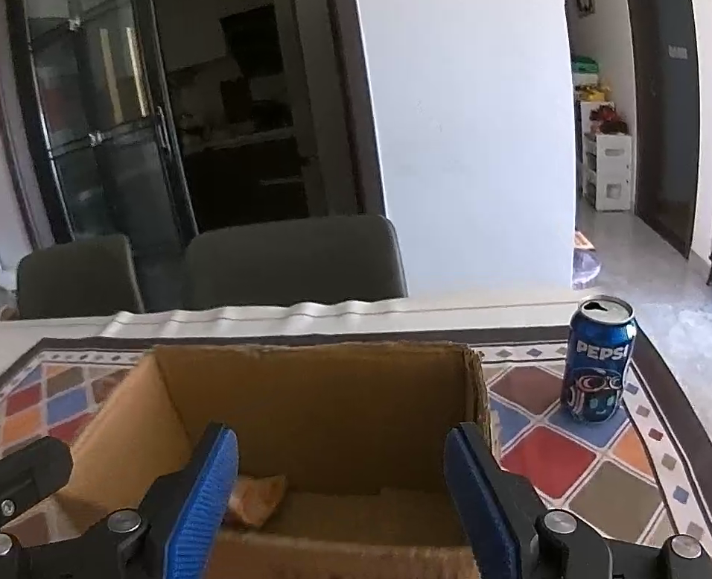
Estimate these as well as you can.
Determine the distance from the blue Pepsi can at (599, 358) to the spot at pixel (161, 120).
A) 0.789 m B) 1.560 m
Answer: B
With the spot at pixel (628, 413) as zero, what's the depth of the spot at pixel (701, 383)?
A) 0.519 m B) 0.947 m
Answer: B
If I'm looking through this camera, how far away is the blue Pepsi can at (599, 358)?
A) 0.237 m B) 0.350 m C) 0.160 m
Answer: B
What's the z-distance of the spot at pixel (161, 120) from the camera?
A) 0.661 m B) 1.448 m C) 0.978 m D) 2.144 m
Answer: B
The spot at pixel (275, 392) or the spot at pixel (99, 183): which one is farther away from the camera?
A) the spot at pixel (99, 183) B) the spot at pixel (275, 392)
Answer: A
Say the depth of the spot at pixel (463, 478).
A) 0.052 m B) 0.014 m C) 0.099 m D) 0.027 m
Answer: C
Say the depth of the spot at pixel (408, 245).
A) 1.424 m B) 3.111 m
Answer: A
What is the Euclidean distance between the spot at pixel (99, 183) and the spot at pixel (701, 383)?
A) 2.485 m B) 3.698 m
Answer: A
